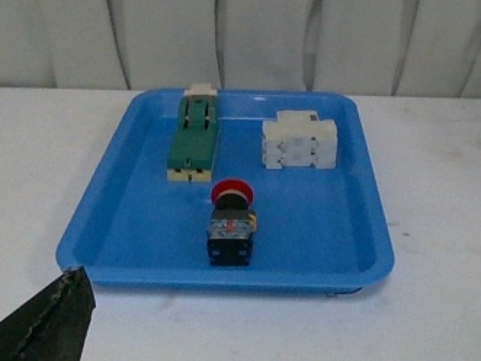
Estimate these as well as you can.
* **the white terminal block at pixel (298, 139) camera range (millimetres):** 597
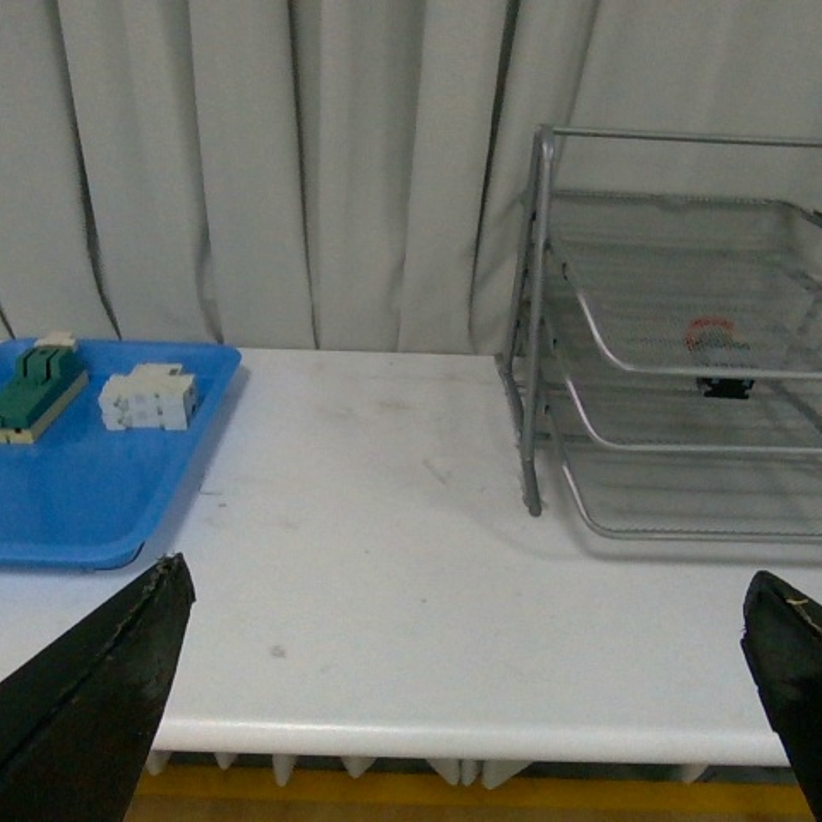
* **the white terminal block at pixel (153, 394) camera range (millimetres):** 619
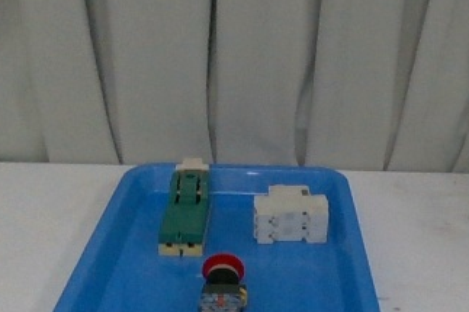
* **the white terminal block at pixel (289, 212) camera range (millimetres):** 596
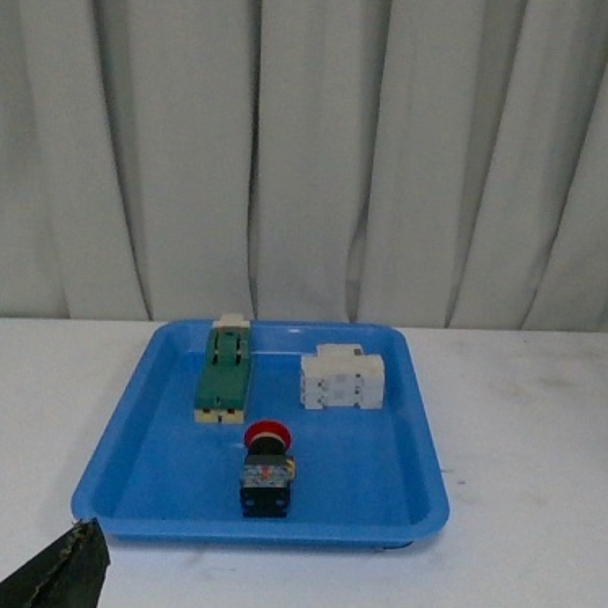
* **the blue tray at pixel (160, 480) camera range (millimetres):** 525
